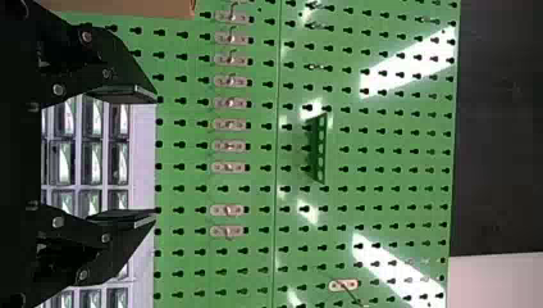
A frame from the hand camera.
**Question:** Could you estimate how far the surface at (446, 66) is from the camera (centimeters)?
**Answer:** Roughly 81.8 centimeters.

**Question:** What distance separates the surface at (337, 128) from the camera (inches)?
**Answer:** The depth is 30.1 inches.

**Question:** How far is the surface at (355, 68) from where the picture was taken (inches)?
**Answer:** Depth: 30.4 inches.

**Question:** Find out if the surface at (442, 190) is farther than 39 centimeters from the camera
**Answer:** Yes

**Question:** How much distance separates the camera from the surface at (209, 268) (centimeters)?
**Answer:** That's 71.7 centimeters.

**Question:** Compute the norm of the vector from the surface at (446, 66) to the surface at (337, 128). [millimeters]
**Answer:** About 395 millimeters, straight-line.

